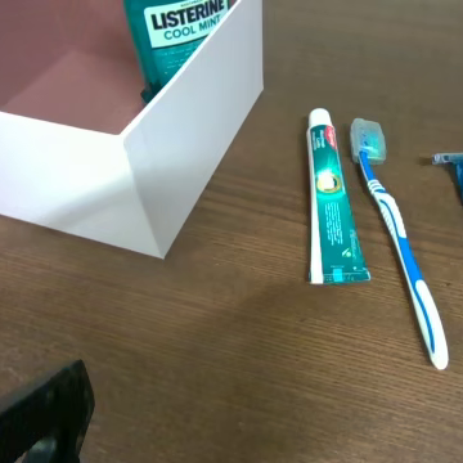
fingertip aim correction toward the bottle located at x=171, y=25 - left: 7.6 cm, up: 8.0 cm
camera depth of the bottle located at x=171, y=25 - 25.6 cm
